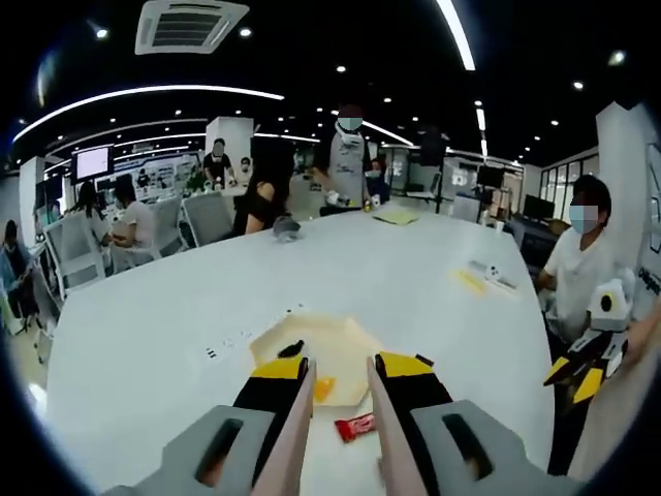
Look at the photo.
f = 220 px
Distance of the spot at pixel [224, 341] from the lens?
35.3 cm.
nearer the camera? the spot at pixel [323, 279] or the spot at pixel [447, 210]
The spot at pixel [323, 279].
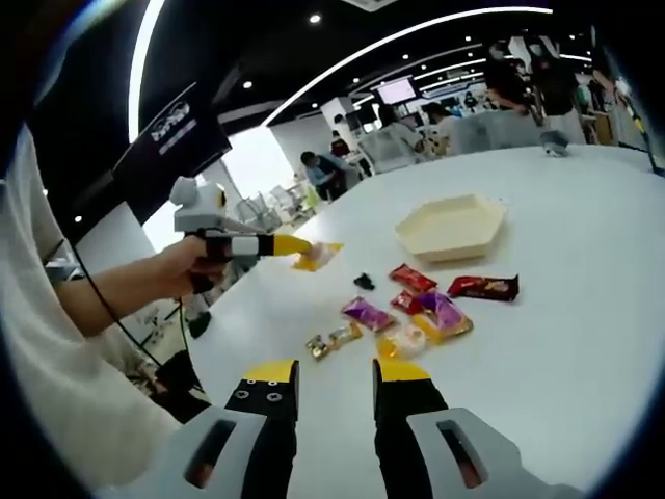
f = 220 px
Distance of the spot at pixel [325, 106] from the lens?
500.3 cm.
nearer the camera? the spot at pixel [405, 173] or the spot at pixel [292, 205]
The spot at pixel [405, 173].
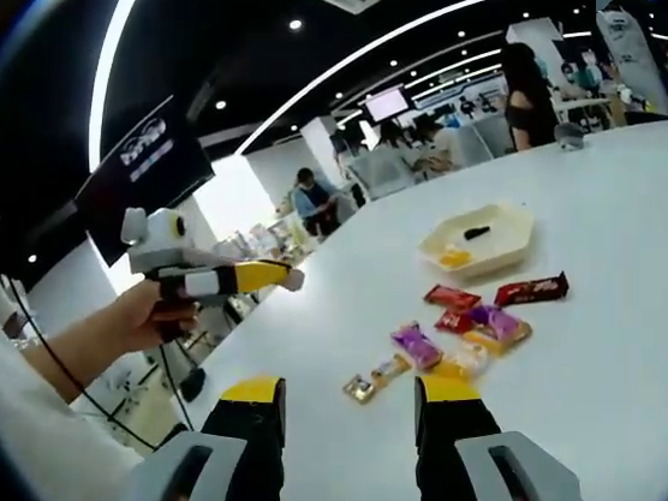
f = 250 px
Distance of the spot at pixel [238, 357] from the lens?
49.2 cm.
nearer the camera? the spot at pixel [413, 163] or the spot at pixel [267, 172]
The spot at pixel [413, 163].
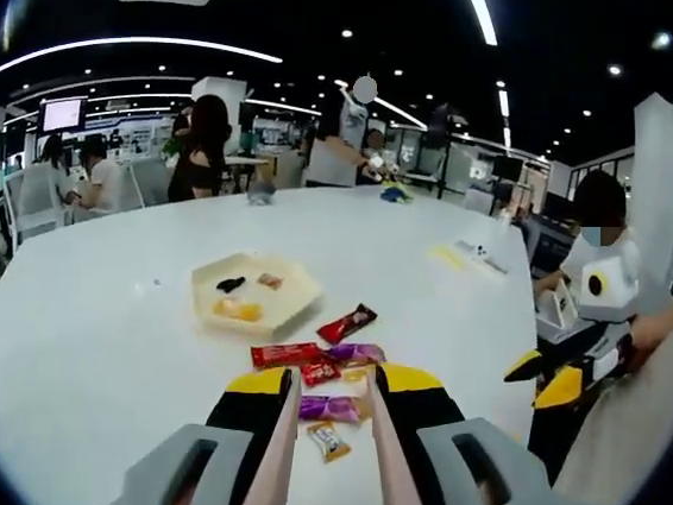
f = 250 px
Distance of the spot at pixel [284, 282] from the lens?
44.0 cm.
nearer the camera? the spot at pixel [143, 410] or the spot at pixel [167, 172]
The spot at pixel [143, 410].
